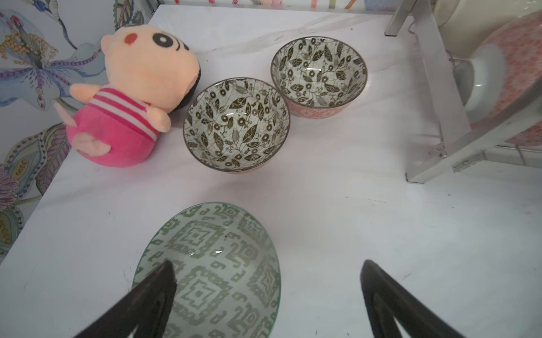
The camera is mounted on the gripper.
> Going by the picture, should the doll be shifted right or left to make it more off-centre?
left
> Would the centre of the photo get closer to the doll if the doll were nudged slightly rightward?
yes
